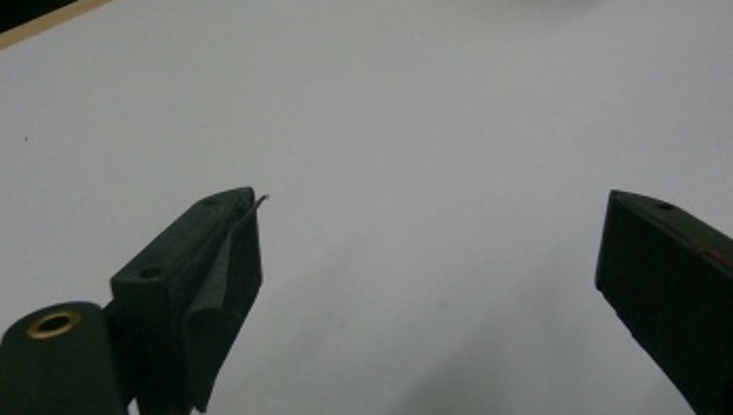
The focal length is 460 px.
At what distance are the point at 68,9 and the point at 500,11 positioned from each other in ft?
1.270

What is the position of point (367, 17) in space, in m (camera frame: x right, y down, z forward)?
(0.001, -0.117, 0.277)

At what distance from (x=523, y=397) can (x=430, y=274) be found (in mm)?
48

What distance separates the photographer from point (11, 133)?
0.848 feet

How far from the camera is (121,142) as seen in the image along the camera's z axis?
0.236 meters

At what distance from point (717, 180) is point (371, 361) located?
14.3 cm

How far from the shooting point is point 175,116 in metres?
0.243

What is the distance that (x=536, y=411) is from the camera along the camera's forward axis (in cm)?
12.7

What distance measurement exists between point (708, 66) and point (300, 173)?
19.3 centimetres

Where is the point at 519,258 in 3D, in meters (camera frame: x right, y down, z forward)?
(0.053, 0.018, 0.158)

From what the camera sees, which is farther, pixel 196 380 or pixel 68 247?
pixel 68 247

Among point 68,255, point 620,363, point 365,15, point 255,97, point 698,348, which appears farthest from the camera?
point 365,15

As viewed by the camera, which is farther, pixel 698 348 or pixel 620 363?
pixel 620 363

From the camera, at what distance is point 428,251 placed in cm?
16.5

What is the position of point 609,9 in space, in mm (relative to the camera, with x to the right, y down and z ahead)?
(133, -108, 241)

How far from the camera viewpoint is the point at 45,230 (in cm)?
20.5

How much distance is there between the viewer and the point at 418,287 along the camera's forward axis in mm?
157

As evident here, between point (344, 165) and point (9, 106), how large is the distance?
223 mm

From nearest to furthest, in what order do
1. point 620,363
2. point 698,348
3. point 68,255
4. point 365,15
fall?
1. point 698,348
2. point 620,363
3. point 68,255
4. point 365,15

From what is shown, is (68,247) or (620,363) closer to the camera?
(620,363)

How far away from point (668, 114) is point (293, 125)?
16.7 centimetres

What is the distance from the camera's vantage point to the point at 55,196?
21.8 cm

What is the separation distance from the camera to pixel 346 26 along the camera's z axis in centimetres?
27.4
